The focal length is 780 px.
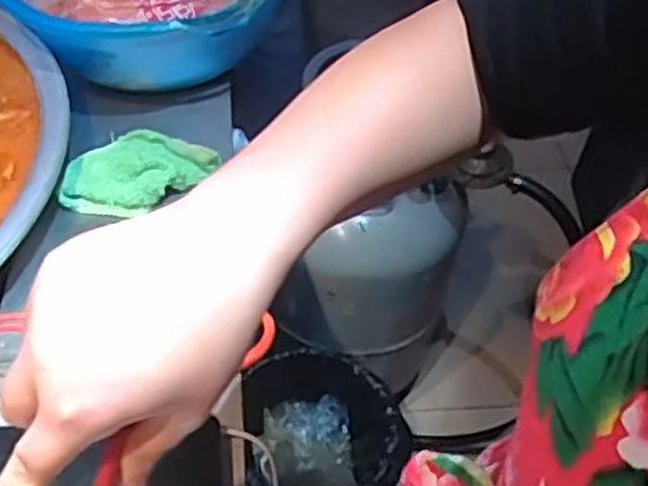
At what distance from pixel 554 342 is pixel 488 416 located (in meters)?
1.266

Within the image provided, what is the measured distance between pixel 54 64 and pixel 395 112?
0.514m

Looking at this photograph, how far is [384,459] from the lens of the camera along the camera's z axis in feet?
3.713

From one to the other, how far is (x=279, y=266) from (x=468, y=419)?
1252mm

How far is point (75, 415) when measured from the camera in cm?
27.8

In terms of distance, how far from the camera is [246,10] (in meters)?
0.741

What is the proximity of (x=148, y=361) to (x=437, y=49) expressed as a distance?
0.220m

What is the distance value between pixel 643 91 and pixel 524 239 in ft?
5.051

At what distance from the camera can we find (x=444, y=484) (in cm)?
46.2

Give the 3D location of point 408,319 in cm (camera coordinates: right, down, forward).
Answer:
(12.1, 11.2, 119.7)

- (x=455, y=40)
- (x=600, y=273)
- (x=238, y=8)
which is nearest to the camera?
(x=600, y=273)

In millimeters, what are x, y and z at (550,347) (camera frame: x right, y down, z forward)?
(75, 35, 279)

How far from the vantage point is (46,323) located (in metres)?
0.293

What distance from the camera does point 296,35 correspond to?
1452 millimetres

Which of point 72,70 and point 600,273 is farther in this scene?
point 72,70

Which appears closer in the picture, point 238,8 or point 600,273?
point 600,273

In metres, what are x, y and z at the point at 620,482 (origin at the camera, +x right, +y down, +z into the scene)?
(0.080, 0.065, 0.231)

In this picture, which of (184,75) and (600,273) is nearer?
(600,273)

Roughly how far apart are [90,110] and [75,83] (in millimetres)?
35

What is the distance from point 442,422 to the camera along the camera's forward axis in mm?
1480

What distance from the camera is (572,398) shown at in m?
0.258

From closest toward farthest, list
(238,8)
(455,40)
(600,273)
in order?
(600,273), (455,40), (238,8)

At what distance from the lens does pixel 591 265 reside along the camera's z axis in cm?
26.6
